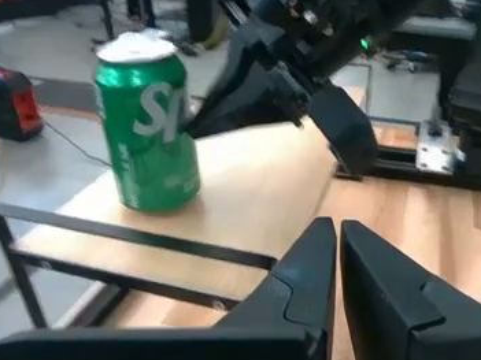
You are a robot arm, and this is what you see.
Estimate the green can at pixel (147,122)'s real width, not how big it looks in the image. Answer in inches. 2.3 inches
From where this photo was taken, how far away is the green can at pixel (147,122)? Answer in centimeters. 30.9 centimeters
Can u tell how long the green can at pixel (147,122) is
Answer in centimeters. 13.6 centimeters
